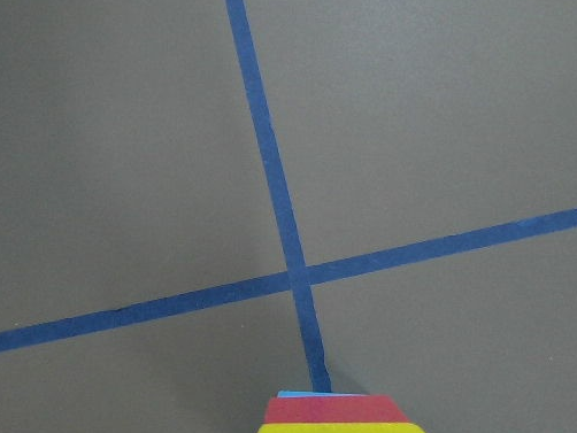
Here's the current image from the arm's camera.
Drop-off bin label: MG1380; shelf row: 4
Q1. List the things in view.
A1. Grey surface, blue tape lines, red and yellow object

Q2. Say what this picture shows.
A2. Two strips of blue tape cross on a plain grey surface, with a red and yellow object partly visible at the bottom edge.

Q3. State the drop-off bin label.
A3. The drop-off bin label is MG1380.

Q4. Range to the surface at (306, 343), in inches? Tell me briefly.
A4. The surface at (306, 343) sits about 11 inches away.

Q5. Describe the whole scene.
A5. A flat grey surface fills most of the view, marked by two blue strips that cross below the middle of the picture. At the bottom edge, a red and yellow object with a bit of light blue behind it covers the end of one strip. The rest of the surface looks clear.

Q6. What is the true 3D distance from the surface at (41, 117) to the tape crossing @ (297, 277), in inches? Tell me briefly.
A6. My estimate is 6 inches.

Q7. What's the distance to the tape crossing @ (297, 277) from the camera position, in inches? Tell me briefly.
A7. Looks like 11 inches.

